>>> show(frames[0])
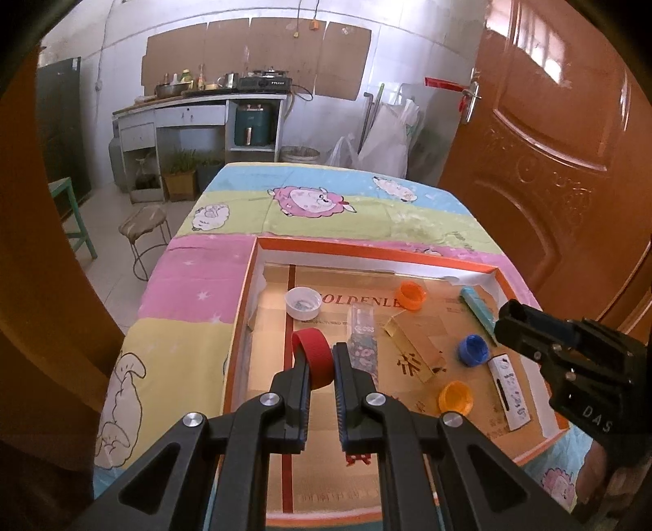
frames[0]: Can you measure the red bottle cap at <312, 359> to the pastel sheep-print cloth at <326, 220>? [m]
Roughly 0.258 m.
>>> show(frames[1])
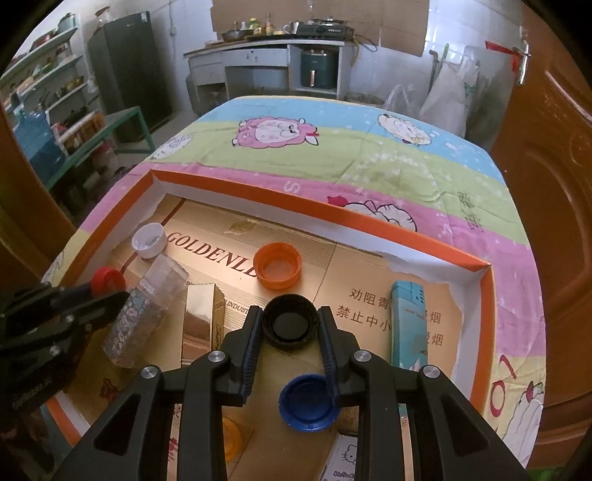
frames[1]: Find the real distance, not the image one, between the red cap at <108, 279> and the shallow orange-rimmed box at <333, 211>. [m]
Roughly 0.168 m.
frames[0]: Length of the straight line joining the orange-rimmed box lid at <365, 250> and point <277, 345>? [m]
Roughly 0.128 m.
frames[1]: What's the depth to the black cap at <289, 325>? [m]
Roughly 0.121 m.
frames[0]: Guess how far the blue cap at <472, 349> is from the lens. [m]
Roughly 0.199 m.
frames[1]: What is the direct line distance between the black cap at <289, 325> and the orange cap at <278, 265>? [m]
Roughly 0.042 m.
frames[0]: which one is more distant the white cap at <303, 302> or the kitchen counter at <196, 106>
The kitchen counter.
